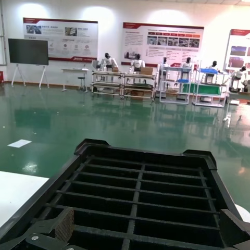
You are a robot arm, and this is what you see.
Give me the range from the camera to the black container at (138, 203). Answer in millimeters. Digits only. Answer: 371
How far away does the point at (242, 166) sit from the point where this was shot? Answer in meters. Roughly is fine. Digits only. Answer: 2.39
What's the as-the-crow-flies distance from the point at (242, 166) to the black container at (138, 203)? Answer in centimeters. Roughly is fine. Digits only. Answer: 248
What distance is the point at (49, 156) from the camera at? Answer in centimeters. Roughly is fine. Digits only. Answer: 247
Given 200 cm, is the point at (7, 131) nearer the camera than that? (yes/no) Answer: no
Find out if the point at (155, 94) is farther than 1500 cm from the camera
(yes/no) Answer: no
